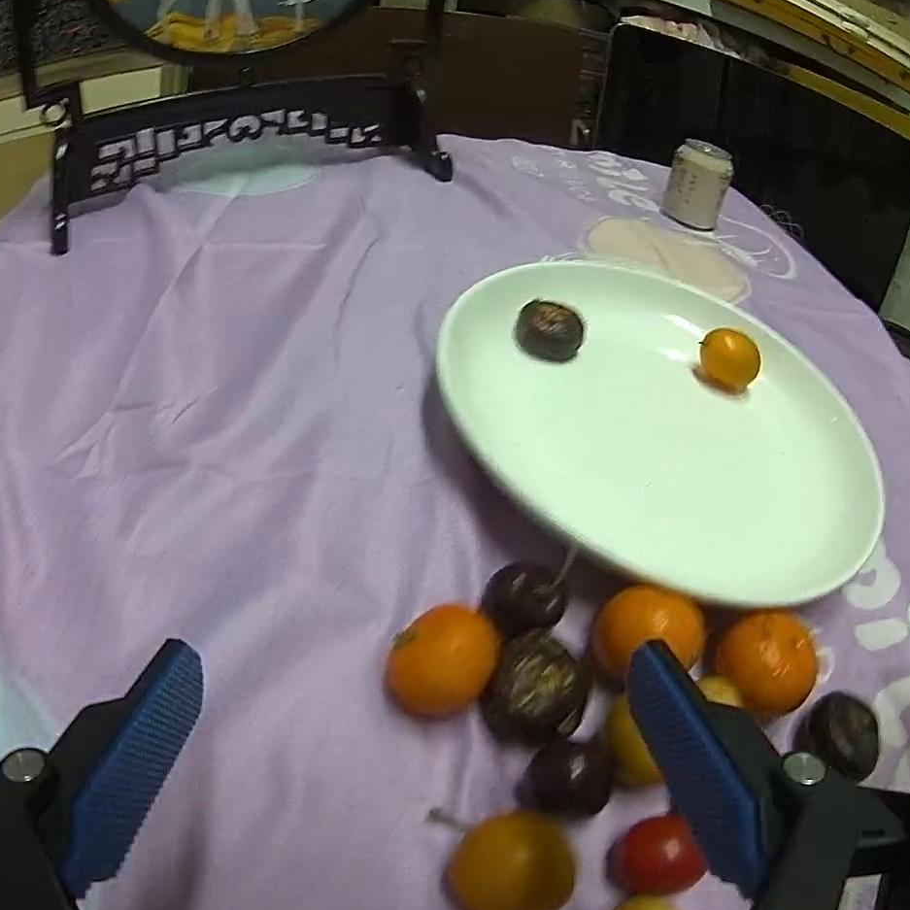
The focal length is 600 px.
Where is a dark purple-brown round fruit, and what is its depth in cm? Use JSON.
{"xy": [522, 599], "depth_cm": 20.4}
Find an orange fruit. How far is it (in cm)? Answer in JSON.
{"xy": [441, 660], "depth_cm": 17.8}
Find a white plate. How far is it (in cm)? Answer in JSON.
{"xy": [722, 498], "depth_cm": 26.9}
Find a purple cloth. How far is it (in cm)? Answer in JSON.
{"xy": [187, 428], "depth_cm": 26.9}
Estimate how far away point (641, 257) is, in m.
0.46
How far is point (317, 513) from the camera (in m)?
0.24
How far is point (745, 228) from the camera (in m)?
0.56
